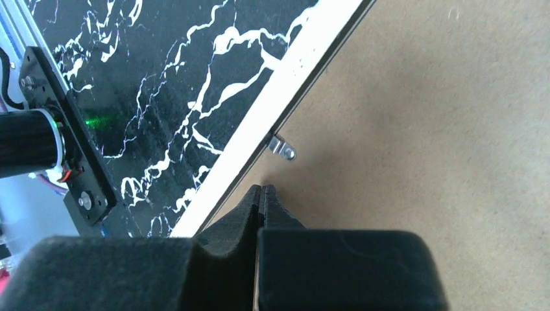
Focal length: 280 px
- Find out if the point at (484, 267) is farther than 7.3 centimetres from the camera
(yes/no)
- Yes
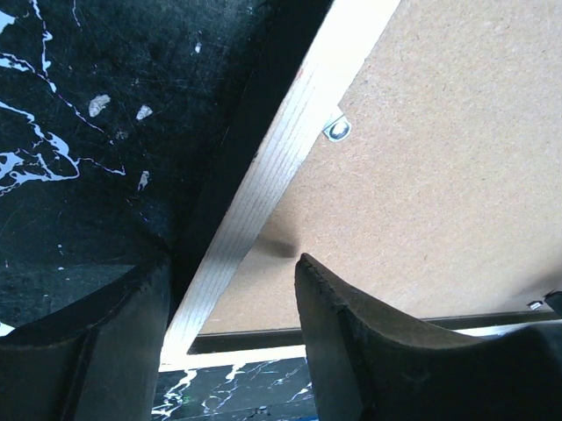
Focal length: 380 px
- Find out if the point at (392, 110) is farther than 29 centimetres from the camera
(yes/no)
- No
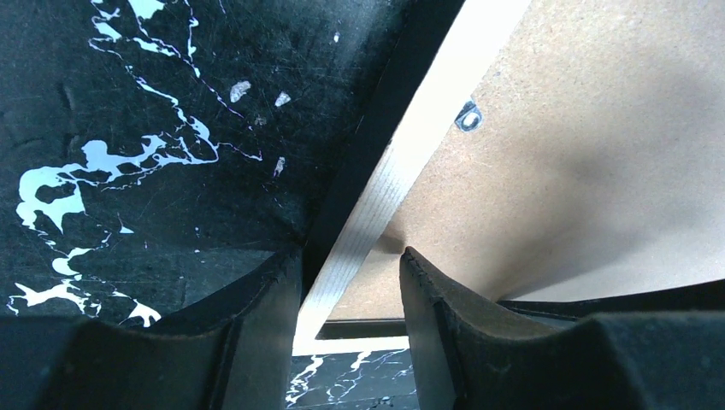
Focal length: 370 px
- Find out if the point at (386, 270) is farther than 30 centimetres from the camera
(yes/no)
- No
